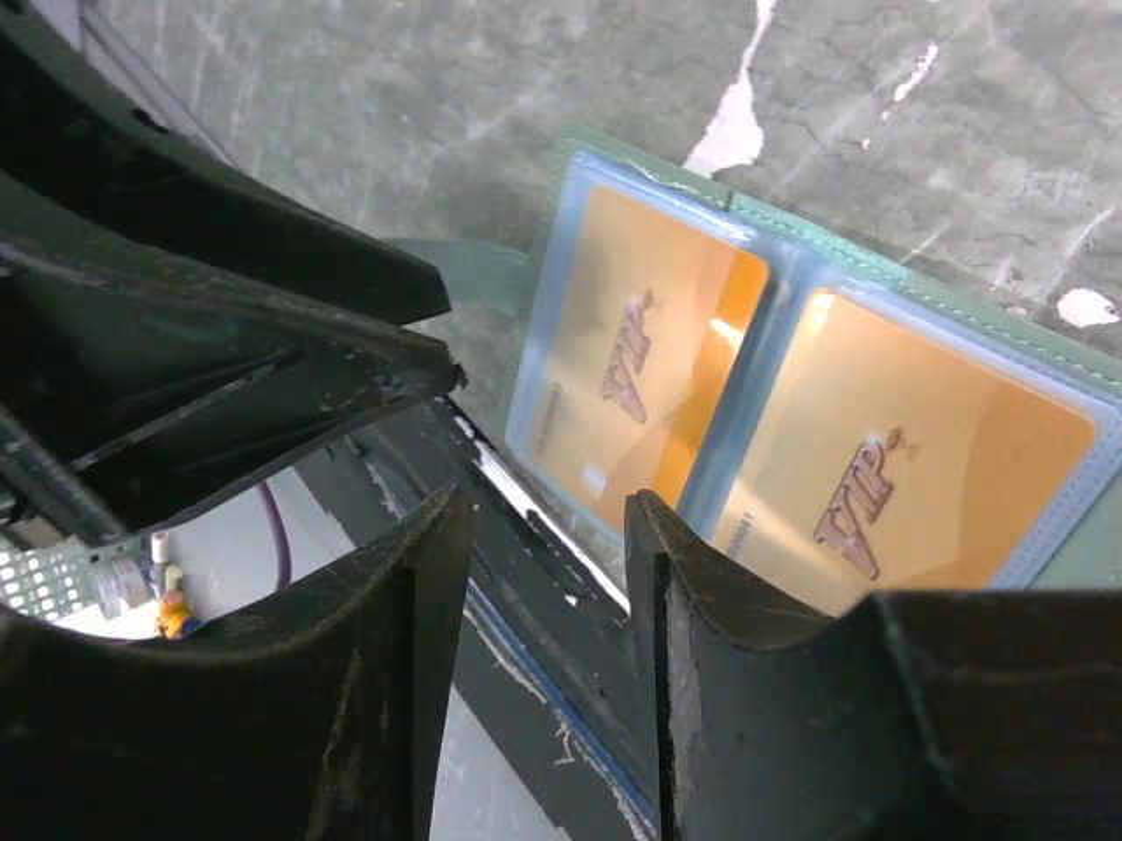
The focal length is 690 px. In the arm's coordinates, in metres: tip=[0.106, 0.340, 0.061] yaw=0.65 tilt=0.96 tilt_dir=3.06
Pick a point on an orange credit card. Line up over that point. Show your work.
Orange credit card: pixel (905, 463)
Going straight down, the gripper lands at: (671, 452)
Offset right in the picture: about 0.054 m
Offset up in the picture: about 0.012 m
Picture right, in the arm's axes = (cos(yaw), sin(yaw)) = (cos(0.65), sin(0.65)) = (0.796, 0.605)
Picture up, in the arm's axes = (-sin(yaw), cos(yaw)) = (-0.605, 0.796)
Move = offset right * picture right + offset up * picture up = 0.054 * (0.796, 0.605) + 0.012 * (-0.605, 0.796) = (0.036, 0.042) m
Target = tip + move = (0.106, 0.340) + (0.036, 0.042) = (0.142, 0.382) m
Length of the move = sqrt(0.036^2 + 0.042^2) = 0.055 m
Lined up before the move (within 0.02 m)? 0.055 >= 0.02, so no
